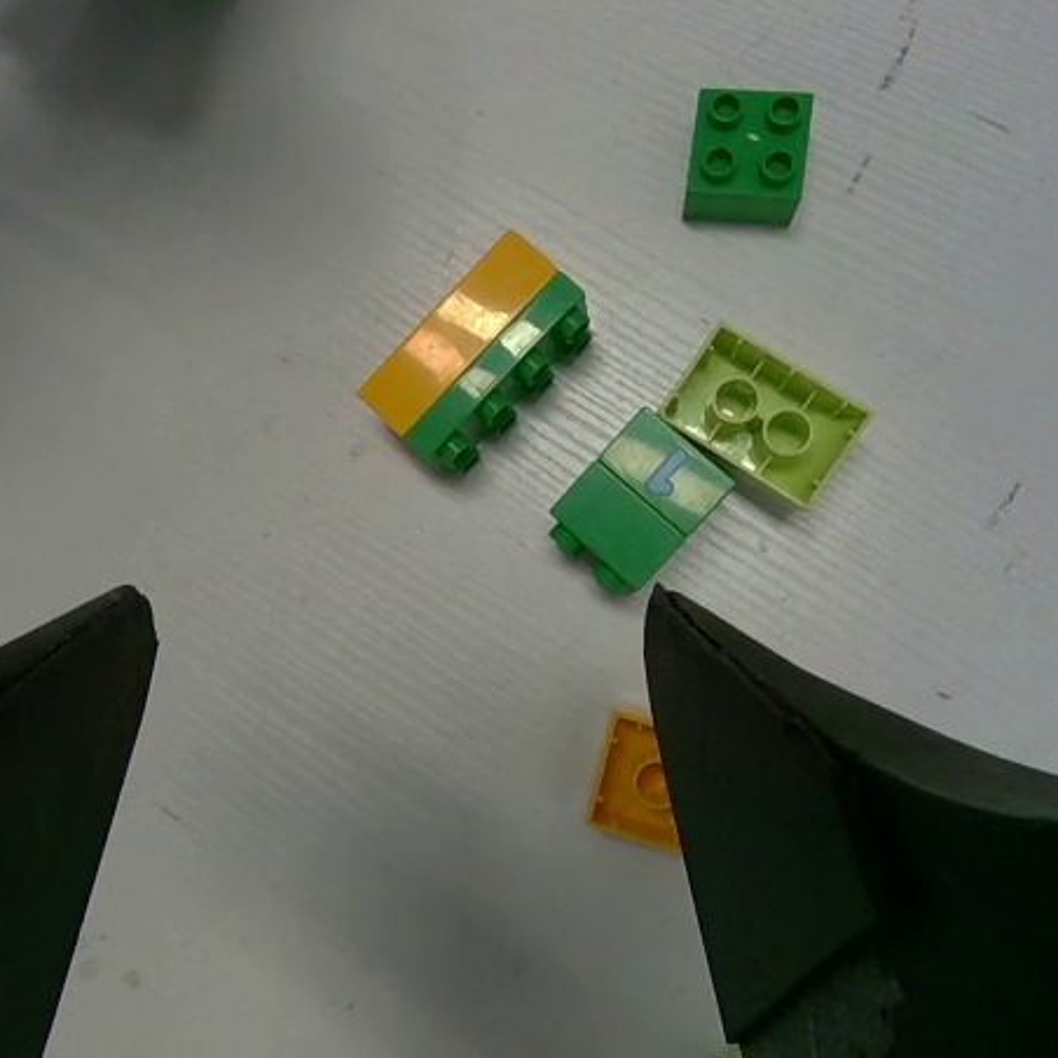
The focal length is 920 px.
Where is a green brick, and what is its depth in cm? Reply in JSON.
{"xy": [750, 146], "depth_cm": 25.7}
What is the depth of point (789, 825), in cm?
9.1
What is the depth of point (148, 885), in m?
0.289
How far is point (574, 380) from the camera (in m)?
0.279
